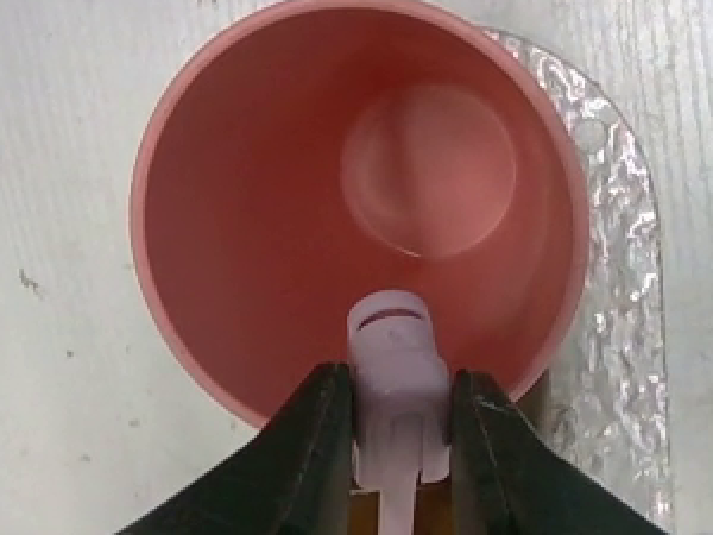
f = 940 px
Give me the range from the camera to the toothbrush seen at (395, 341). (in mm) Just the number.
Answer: 142
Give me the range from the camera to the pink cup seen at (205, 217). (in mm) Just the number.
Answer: 182
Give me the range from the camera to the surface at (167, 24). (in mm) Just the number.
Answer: 269
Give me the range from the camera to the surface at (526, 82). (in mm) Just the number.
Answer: 145
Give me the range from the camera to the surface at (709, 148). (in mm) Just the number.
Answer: 244
